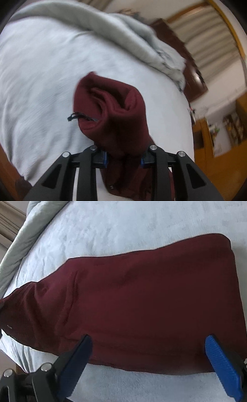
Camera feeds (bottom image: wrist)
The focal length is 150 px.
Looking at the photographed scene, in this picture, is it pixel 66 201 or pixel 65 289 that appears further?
pixel 66 201

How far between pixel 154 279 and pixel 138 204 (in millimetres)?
257

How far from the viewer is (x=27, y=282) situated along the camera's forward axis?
52.1cm

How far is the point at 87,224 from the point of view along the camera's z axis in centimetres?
42.4

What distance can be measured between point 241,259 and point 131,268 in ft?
0.494

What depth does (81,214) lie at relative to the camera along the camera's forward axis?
491mm

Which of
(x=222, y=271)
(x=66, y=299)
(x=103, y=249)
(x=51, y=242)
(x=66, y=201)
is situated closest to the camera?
(x=222, y=271)

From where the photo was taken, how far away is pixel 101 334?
20.6cm

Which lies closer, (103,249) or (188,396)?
(188,396)

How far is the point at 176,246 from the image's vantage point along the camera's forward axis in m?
0.176

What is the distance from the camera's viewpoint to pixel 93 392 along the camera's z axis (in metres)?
0.228

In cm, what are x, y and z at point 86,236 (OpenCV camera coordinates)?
(-10.9, -17.9, 39.6)

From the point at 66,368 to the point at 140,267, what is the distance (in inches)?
6.06

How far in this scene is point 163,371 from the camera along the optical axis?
0.162 meters

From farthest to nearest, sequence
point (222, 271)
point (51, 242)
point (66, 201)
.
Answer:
point (66, 201)
point (51, 242)
point (222, 271)

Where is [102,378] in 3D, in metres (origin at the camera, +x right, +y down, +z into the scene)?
(-0.037, 0.123, 0.224)

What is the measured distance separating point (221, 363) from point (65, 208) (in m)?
0.825

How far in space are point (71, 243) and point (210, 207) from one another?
0.389 m

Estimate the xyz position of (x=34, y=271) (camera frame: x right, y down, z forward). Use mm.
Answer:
(-357, -113, 523)

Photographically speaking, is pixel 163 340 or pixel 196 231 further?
pixel 196 231

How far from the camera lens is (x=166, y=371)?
16.1cm

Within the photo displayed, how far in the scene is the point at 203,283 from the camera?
152 mm

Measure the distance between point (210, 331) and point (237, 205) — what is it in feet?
0.754
